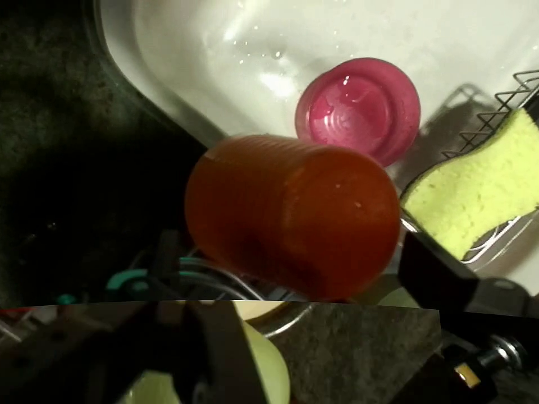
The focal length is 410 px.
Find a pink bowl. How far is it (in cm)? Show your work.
Pixel: (359, 110)
Opposite edges: (307, 87), (419, 125)
Span in the image = √((419 − 307)² + (125 − 87)²) = 118 px
Real span ≈ 12.7 cm
Depth = focal length × real span / span in the image = 410 × 12.7 / 118 = 44.1 cm
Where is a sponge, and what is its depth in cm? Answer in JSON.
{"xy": [488, 180], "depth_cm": 32.8}
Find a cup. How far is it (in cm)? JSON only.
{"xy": [297, 214], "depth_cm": 14.2}
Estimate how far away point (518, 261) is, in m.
0.335
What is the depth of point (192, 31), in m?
0.454
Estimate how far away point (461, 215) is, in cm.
33.4
